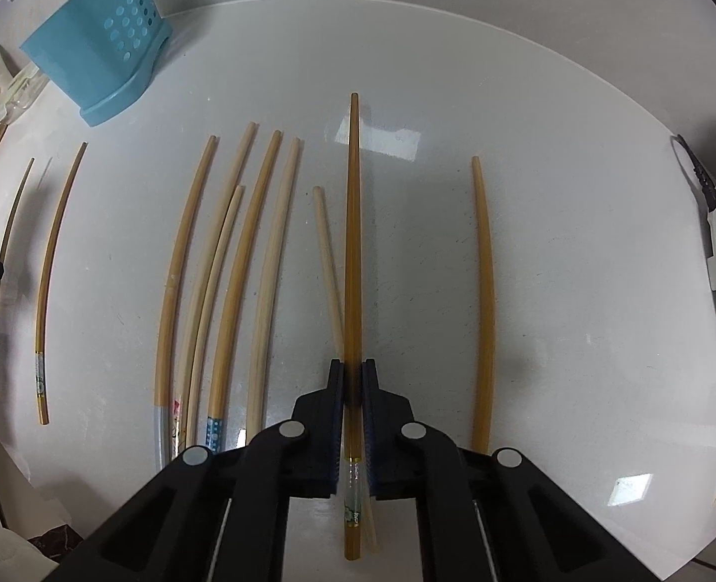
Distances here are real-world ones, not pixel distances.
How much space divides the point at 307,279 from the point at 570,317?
0.474 feet

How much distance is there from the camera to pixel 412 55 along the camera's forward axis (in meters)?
0.182

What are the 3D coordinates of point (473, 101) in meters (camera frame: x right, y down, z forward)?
(0.079, -0.130, 0.172)

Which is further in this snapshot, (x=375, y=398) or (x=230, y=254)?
(x=230, y=254)

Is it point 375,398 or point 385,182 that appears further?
point 385,182

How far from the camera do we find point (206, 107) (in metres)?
0.172

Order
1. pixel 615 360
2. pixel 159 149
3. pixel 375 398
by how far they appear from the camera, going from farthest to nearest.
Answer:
pixel 159 149 > pixel 615 360 > pixel 375 398

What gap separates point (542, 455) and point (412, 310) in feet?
0.361

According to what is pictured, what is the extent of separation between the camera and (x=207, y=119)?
0.170m

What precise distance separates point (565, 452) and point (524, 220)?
0.135 meters

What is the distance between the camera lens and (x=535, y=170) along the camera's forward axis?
0.161 metres

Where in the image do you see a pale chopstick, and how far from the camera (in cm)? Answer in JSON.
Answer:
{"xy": [326, 254], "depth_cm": 14.9}

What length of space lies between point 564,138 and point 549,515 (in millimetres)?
232

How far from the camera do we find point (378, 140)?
163mm

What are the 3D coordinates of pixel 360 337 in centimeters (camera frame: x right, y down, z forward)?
(0.1, 2.0, 12.9)

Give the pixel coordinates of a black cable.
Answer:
[705, 180]

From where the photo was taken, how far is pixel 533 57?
7.48 inches

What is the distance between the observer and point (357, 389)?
116 mm

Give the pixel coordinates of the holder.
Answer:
(97, 54)

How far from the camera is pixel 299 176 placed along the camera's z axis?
0.158 meters
